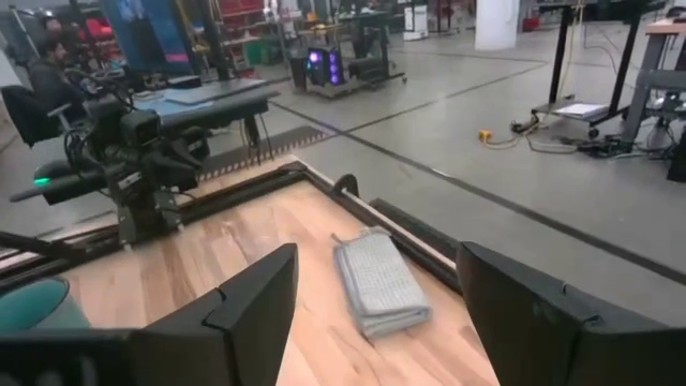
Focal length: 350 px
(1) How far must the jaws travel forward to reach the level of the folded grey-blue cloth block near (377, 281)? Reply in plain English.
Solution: Around 34.4 cm to go.
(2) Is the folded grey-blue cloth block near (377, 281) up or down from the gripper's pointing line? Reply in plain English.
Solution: It's down in the gripper's frame.
